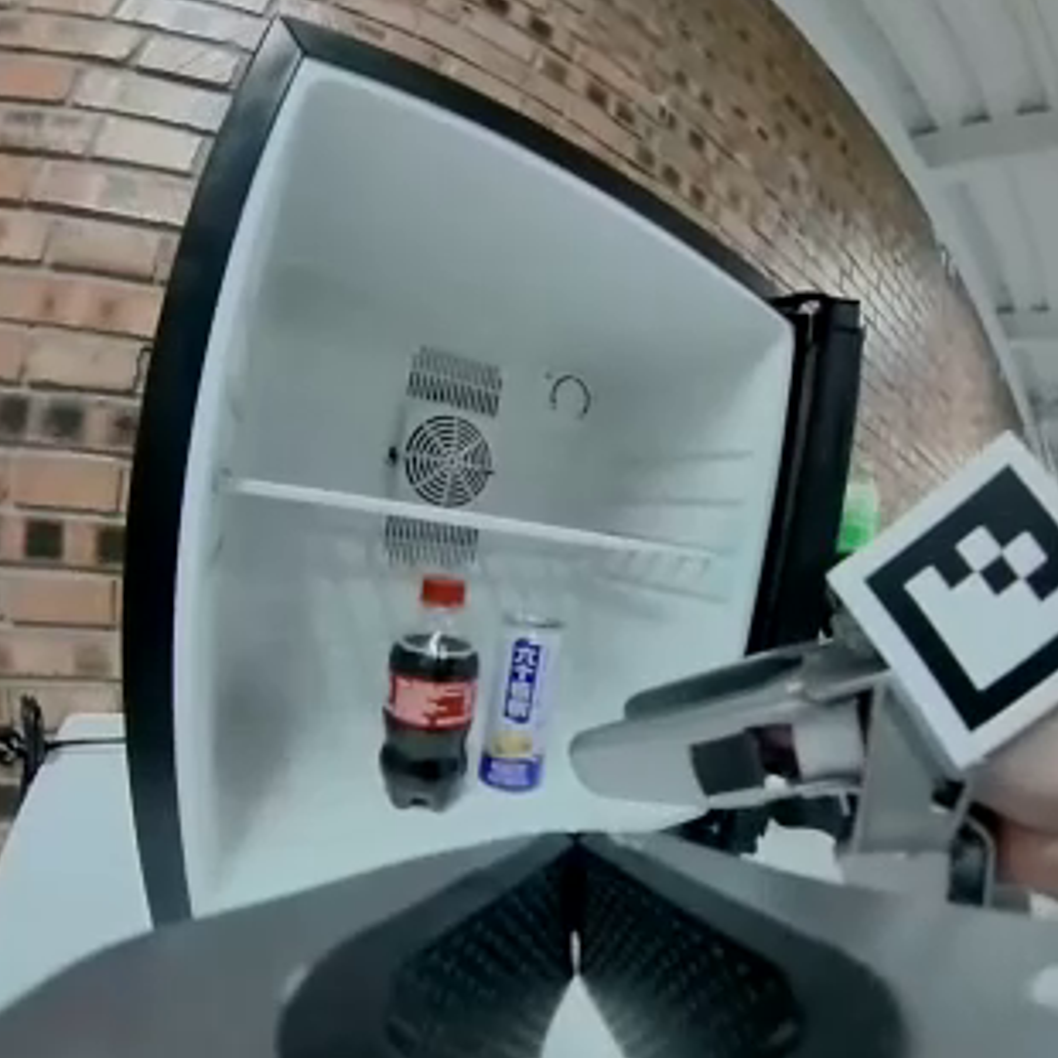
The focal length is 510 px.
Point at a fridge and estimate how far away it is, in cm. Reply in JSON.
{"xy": [445, 349], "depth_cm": 42.6}
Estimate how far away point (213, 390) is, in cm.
17.5
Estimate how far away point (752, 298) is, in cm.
33.7
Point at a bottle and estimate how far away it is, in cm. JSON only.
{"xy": [428, 663], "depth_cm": 31.5}
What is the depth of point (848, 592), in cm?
13.0
